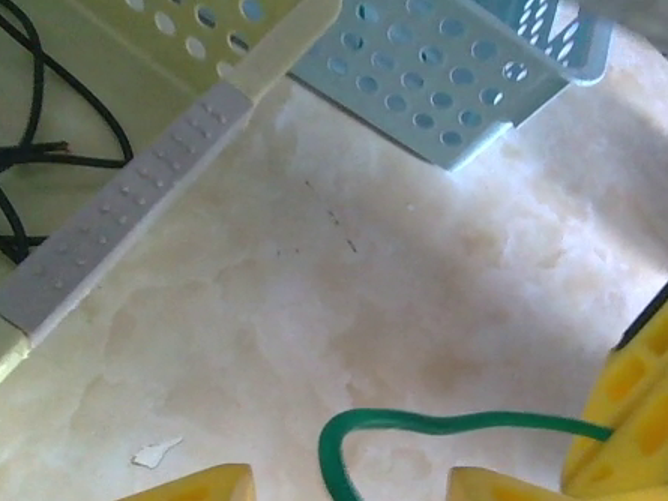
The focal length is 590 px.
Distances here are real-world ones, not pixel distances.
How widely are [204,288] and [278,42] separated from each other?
92 millimetres

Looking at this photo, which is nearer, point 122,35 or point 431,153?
point 122,35

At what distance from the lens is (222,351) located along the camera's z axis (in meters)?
0.209

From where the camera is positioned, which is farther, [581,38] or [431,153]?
[431,153]

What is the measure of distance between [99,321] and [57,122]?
0.077 metres

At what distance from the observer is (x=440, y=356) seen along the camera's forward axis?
244 millimetres

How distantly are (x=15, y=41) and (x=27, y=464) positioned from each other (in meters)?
0.154

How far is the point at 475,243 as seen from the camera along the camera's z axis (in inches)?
10.99

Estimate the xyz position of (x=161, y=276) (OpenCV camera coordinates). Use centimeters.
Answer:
(-6.2, 1.0, 21.2)

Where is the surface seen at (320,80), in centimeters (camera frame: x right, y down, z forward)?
(-0.6, -7.7, 27.1)

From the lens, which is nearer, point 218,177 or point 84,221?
point 84,221

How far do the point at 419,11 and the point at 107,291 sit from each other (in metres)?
0.151

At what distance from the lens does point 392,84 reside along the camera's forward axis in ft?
0.838

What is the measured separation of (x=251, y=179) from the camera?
0.805 ft

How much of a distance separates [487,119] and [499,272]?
7.2cm

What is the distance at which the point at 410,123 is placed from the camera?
27.1 centimetres

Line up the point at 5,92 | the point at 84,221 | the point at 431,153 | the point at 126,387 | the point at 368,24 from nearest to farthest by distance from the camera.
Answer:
1. the point at 84,221
2. the point at 126,387
3. the point at 5,92
4. the point at 368,24
5. the point at 431,153

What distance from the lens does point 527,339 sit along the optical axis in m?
0.266

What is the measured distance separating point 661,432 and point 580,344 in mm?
189

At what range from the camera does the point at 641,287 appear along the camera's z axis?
314 mm

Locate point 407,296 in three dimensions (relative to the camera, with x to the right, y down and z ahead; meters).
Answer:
(0.031, 0.020, 0.251)

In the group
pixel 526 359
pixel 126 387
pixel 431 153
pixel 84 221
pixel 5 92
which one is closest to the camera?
pixel 84 221

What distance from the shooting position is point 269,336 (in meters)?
0.219
